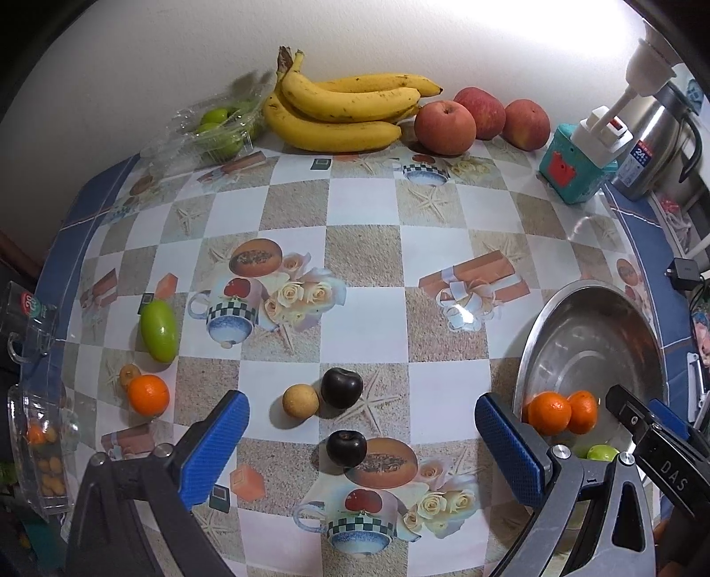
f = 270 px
> Taking depth into account, what's the distance between the point at (524,409) and the point at (432,365) (centimeters)?
Approximately 8.3 cm.
> distance from camera to the point at (432,365) (centimeters)?
I'd say 19.5 cm.
> Tell me the distance from the camera to the point at (524,409). In centimeters, please.
The point at (524,409) sits about 17.1 cm away.
> the depth at the point at (371,389) (centimeters)?
The camera is 19.1 cm from the point at (371,389).
